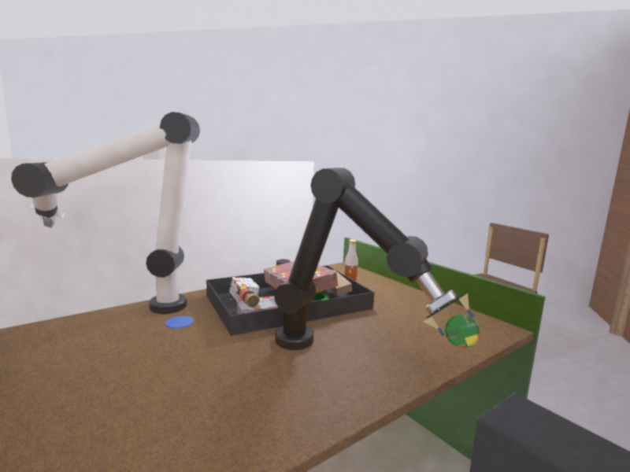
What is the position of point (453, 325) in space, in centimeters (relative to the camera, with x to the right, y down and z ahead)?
(36.4, 23.4, 100.3)

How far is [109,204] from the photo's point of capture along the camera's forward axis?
1.77 metres

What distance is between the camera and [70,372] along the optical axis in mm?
1084

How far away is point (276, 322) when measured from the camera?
1.40m

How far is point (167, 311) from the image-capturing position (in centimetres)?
147.2

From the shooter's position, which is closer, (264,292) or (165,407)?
(165,407)

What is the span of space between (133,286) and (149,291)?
82 millimetres

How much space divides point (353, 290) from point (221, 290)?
586 mm

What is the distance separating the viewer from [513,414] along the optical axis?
101.0 centimetres

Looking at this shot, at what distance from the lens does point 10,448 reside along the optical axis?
812 mm

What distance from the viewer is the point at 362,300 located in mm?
1559

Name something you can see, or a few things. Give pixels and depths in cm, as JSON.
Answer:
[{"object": "coaster", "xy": [179, 322], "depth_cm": 140.6}, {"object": "jar", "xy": [461, 331], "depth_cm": 99.4}, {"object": "can", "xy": [248, 296], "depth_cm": 140.3}, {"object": "bottle", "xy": [351, 261], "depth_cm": 178.5}]

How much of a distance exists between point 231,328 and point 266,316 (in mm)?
130

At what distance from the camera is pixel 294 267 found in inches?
47.83

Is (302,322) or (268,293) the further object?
(268,293)

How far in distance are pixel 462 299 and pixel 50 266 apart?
5.516 ft

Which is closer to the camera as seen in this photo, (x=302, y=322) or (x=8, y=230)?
(x=302, y=322)

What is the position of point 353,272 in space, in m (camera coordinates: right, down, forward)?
(0.183, 0.172, 1.799)
